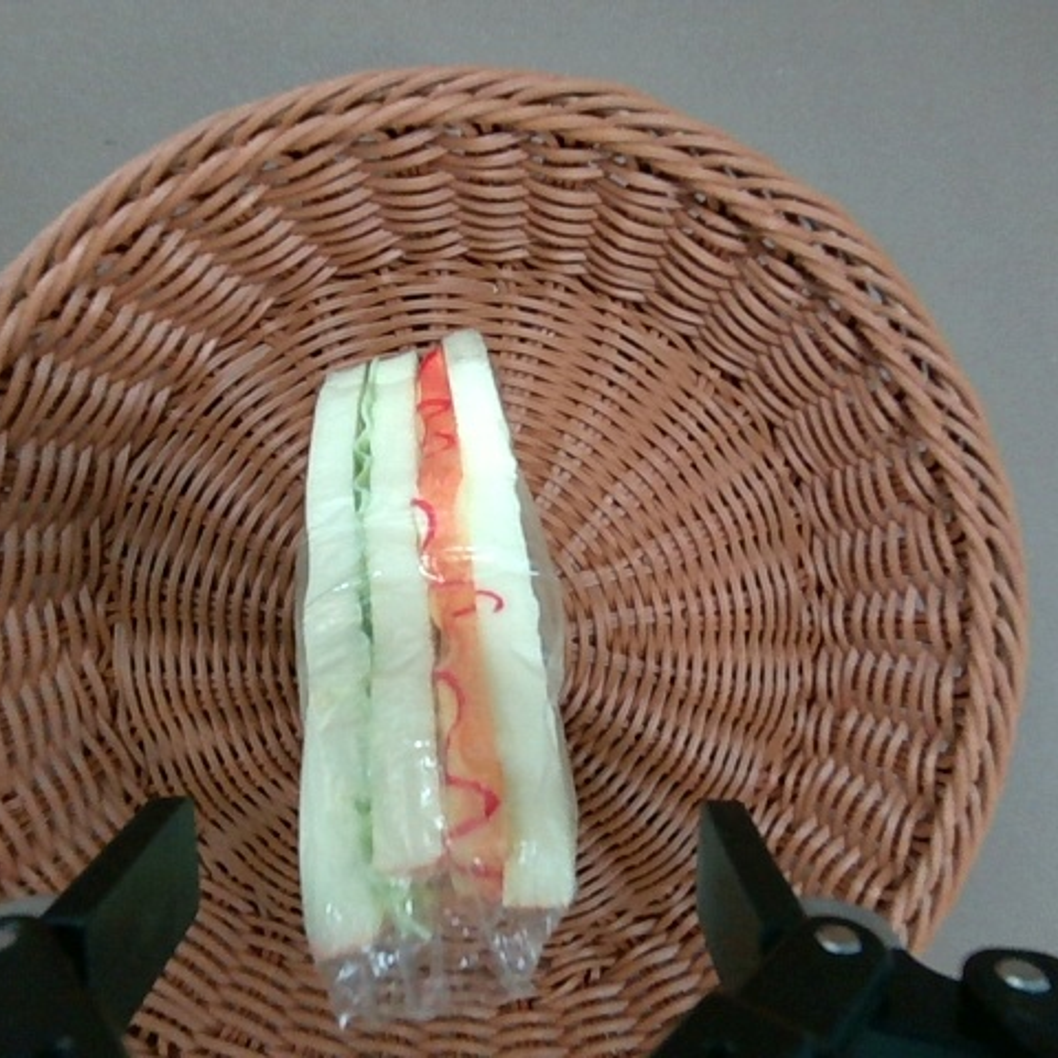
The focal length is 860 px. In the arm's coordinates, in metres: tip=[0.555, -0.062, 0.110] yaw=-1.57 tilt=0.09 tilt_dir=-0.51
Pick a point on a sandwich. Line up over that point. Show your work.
Sandwich: at (435, 684)
Going straight down, the gripper lands at: (453, 814)
Error right in the picture ≈ -0.003 m
Error up in the picture ≈ 0.026 m
Picture right, in the arm's axes = (cos(yaw), sin(yaw)) = (cos(-1.57), sin(-1.57)) = (0.001, -1.000)
Picture up, in the arm's axes = (-sin(yaw), cos(yaw)) = (1.000, 0.001)
Move = error right · picture right + error up · picture up = -0.003 · (0.001, -1.000) + 0.026 · (1.000, 0.001) = (0.026, 0.003) m
Target = tip + move = (0.555, -0.062) + (0.026, 0.003) = (0.581, -0.059) m
Length of the move = √(0.026² + 0.003²) = 0.026 m
Lined up before moving (within 0.02 m)? 0.026 ≥ 0.02, so no
